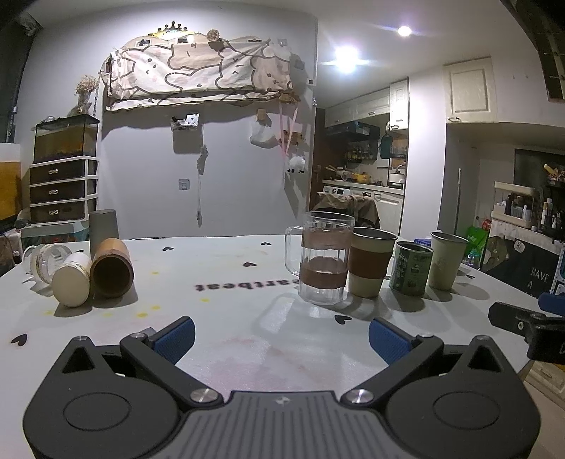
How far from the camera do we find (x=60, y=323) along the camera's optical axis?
255 millimetres

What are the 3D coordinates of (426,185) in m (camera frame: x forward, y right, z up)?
(1.770, 1.111, 0.560)

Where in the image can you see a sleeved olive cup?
(371, 264)

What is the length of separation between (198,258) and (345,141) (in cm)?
345.5

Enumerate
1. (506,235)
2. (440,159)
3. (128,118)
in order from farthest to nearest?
1. (440,159)
2. (506,235)
3. (128,118)

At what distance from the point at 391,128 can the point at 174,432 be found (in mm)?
2592

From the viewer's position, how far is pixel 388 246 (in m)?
0.387

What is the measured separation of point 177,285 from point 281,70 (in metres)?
1.219

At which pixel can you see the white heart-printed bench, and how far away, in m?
[246, 282], 0.449 m

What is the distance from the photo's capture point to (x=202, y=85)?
40.63 inches

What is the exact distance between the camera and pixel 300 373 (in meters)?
0.243

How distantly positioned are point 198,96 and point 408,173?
5.590 feet

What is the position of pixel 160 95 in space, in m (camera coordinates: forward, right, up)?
(0.984, -0.579, 0.774)

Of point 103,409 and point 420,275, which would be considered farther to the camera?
point 420,275

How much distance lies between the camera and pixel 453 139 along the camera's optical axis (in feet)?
4.994

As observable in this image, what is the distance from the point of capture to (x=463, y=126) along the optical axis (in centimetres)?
137.5

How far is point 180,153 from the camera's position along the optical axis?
1.148 metres

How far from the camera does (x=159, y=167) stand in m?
1.137

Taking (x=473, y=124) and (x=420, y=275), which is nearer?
(x=420, y=275)

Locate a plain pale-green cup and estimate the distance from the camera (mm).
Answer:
(446,260), 429 mm

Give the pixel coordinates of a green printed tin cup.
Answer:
(412,268)
